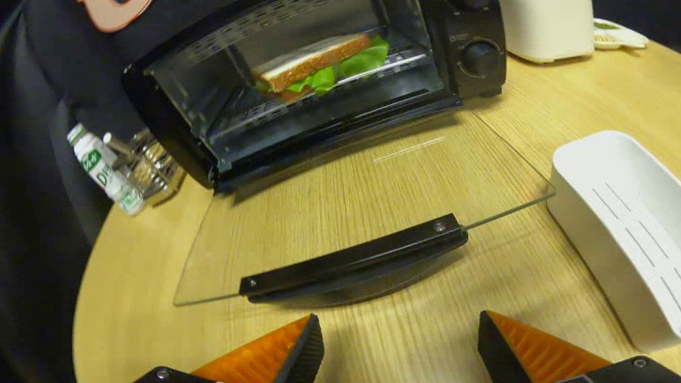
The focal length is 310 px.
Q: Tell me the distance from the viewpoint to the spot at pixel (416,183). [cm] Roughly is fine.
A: 24 cm, roughly.
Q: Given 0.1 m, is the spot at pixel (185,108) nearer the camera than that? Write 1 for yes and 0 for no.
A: 0
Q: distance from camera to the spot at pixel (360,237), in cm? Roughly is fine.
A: It's 22 cm away.
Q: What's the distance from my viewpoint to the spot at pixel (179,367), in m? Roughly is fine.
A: Close to 0.20 m.
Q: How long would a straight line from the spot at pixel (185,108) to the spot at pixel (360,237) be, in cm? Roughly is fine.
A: About 22 cm apart.
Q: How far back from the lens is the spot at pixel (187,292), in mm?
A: Around 256 mm.
